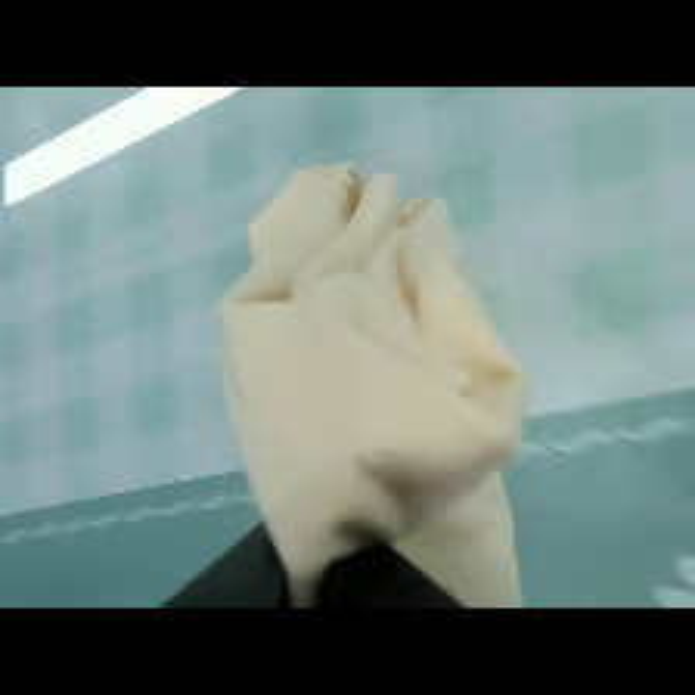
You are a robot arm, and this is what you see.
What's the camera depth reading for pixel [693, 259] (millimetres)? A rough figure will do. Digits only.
352
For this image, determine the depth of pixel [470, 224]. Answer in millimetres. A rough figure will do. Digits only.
410
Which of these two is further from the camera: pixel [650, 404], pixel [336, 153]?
pixel [336, 153]
